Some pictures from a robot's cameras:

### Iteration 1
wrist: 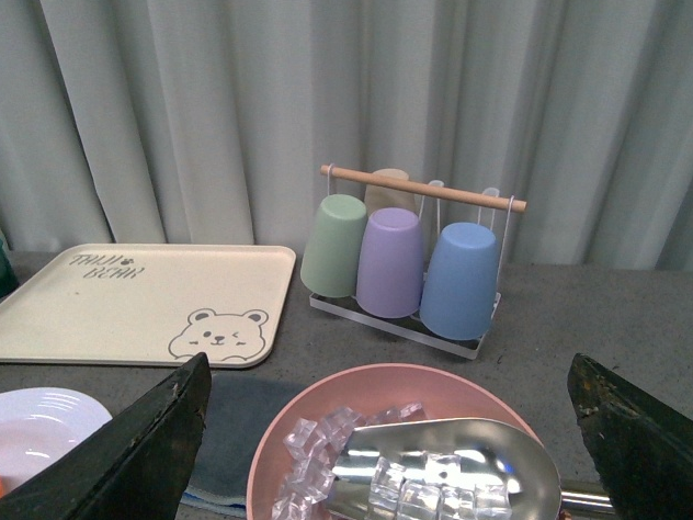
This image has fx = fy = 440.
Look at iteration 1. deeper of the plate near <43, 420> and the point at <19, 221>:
the point at <19, 221>

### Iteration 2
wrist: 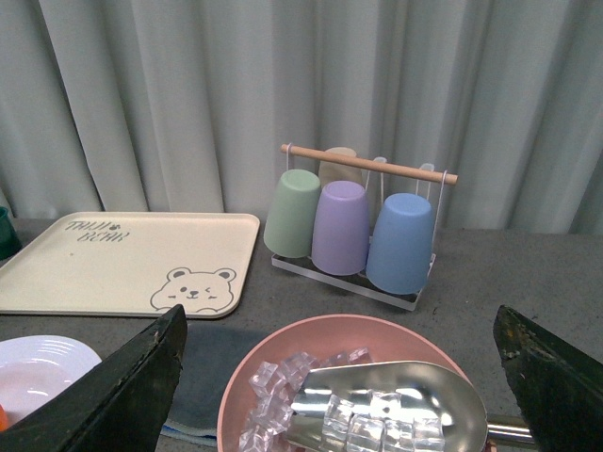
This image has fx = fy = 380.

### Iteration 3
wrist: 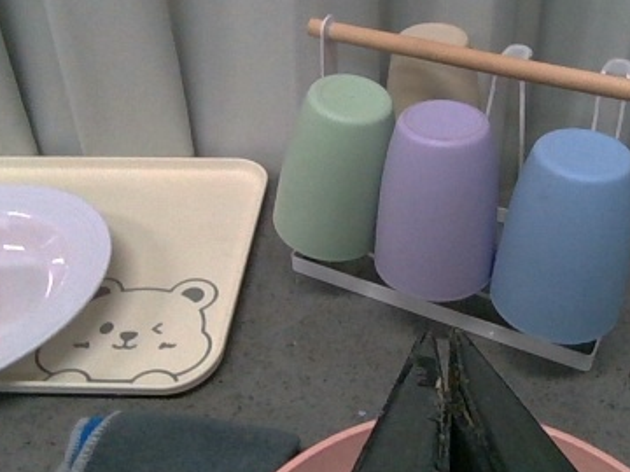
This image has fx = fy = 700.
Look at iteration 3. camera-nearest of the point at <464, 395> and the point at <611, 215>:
the point at <464, 395>
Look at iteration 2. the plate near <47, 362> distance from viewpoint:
42 cm
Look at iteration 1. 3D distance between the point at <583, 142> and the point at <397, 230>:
36 cm
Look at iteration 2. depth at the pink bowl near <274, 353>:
34 cm
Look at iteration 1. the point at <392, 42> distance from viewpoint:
57 cm
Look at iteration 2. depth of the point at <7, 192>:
73 cm
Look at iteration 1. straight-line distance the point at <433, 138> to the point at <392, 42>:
14 cm
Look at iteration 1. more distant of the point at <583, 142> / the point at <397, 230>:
the point at <583, 142>
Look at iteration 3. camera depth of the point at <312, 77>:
58 cm
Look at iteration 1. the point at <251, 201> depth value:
69 cm
